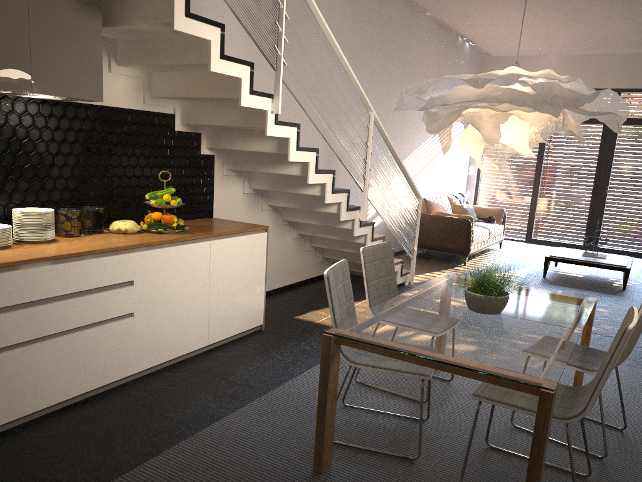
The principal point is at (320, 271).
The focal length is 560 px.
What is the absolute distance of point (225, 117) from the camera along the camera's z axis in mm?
4070

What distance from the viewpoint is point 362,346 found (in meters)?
2.50

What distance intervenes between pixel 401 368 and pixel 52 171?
245 centimetres

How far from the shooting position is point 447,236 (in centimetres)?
817

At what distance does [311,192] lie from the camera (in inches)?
190

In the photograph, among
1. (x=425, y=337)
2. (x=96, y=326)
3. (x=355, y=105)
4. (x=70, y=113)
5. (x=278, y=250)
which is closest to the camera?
(x=425, y=337)

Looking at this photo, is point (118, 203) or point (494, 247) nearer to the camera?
point (118, 203)

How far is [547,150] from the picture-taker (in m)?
10.6

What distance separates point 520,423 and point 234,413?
1.70 meters

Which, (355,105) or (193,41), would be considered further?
(355,105)

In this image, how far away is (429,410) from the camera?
3229mm

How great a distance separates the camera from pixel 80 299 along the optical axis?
3096 mm

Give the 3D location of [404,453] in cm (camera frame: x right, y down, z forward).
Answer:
(43, 95, 289)

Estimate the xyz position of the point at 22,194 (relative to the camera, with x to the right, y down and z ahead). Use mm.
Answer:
(-1785, -459, 3324)

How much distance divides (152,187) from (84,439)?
2.00 m

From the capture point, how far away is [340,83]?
448cm

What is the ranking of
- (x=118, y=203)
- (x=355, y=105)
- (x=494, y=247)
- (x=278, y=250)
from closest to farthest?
(x=118, y=203) < (x=355, y=105) < (x=278, y=250) < (x=494, y=247)

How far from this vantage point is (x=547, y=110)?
235cm

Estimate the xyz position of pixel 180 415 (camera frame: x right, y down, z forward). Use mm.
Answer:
(-797, 816, 3145)

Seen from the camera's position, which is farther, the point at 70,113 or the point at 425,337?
the point at 70,113

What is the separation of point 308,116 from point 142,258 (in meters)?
1.66

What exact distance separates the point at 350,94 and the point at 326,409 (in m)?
2.95

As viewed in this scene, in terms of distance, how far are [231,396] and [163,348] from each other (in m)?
0.63
